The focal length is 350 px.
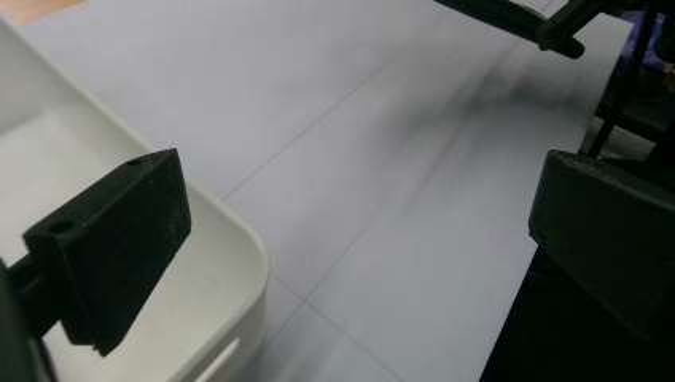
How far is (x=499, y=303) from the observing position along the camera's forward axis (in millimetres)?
228

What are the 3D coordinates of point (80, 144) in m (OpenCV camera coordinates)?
(-0.195, -0.036, 0.260)

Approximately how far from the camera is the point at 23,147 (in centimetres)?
25.5

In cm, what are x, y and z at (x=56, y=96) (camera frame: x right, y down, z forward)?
(-20.2, -6.8, 24.6)

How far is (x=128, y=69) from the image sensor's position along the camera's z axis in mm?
319

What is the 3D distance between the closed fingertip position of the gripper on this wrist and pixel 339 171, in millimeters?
169

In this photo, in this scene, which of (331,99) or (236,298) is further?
(331,99)

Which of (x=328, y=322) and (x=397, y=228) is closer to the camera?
(x=328, y=322)

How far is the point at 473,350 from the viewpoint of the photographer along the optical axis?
0.208 m

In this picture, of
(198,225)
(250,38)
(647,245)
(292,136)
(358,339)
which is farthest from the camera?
(250,38)

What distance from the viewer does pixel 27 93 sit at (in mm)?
257

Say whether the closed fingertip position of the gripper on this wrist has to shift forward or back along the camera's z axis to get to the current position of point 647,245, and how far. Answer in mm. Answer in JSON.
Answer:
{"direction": "back", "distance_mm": 47}

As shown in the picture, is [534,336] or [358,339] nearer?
[358,339]

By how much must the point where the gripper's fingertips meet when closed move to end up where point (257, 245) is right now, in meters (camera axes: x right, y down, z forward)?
(-0.035, 0.025, 0.024)

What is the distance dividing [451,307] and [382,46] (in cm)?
28.6

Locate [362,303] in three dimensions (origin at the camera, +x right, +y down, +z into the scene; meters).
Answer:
(0.015, 0.071, 0.218)

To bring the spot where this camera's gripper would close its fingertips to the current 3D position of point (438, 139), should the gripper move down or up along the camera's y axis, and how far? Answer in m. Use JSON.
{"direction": "up", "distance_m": 0.042}

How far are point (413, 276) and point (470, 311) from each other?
42mm

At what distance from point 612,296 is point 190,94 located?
12.73 inches

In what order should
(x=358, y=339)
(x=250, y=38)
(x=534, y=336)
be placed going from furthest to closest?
(x=250, y=38), (x=534, y=336), (x=358, y=339)

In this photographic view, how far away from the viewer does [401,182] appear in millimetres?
277

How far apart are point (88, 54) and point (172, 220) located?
34.1 centimetres

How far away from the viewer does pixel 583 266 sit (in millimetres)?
73

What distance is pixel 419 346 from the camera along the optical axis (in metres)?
0.207

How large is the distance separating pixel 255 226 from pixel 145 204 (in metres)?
0.171

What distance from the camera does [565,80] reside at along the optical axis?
38.7cm

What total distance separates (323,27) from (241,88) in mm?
138
